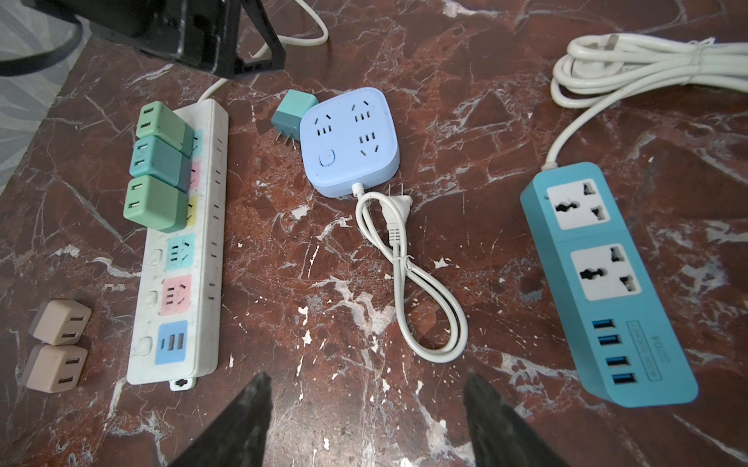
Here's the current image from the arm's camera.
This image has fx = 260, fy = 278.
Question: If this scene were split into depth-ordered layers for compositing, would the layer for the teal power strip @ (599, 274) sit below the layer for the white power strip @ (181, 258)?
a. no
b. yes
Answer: a

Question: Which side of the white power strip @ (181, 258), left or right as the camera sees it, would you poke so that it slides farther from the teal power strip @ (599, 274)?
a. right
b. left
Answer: a

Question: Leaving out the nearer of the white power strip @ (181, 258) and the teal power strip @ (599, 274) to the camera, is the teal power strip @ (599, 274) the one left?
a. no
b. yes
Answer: a

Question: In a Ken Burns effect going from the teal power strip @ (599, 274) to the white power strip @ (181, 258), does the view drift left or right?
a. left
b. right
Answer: a

